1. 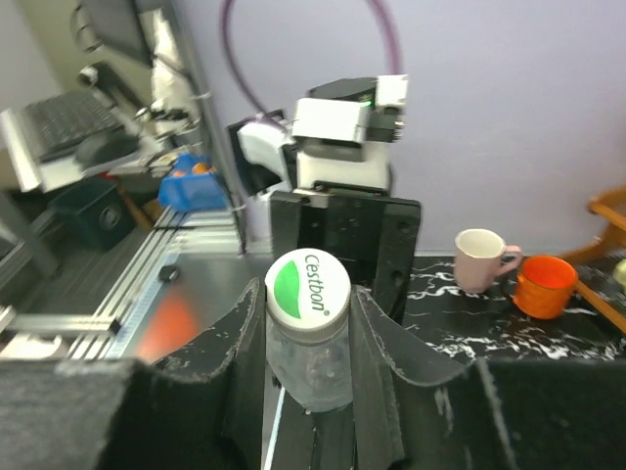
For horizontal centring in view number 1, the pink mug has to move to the left.
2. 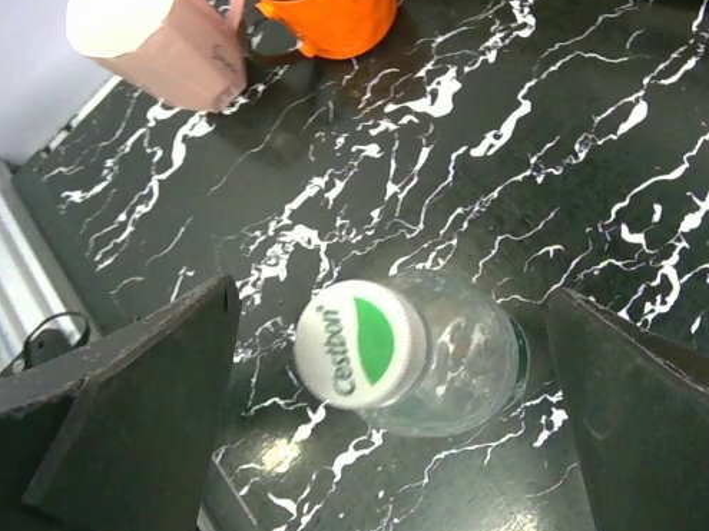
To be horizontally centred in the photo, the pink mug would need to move right.
